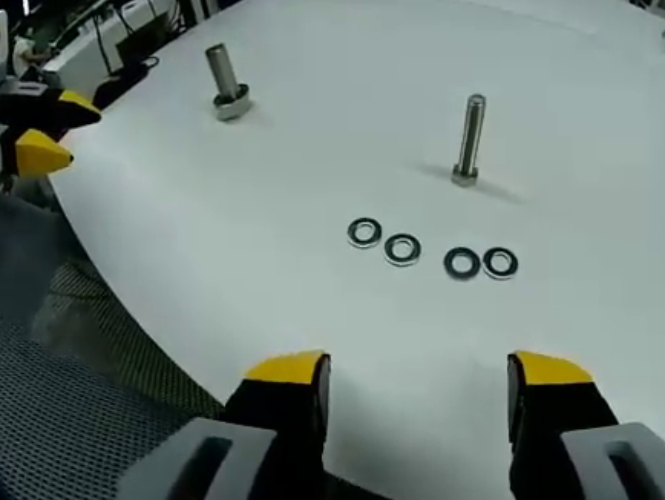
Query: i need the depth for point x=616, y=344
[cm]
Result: 11.4 centimeters
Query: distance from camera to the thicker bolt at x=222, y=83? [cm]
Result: 24.8 centimeters
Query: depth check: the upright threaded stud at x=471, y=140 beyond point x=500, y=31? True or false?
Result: false
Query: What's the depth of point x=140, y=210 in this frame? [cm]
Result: 23.6 centimeters
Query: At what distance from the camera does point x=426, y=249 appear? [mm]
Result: 169 millimeters
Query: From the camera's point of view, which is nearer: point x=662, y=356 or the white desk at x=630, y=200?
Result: point x=662, y=356
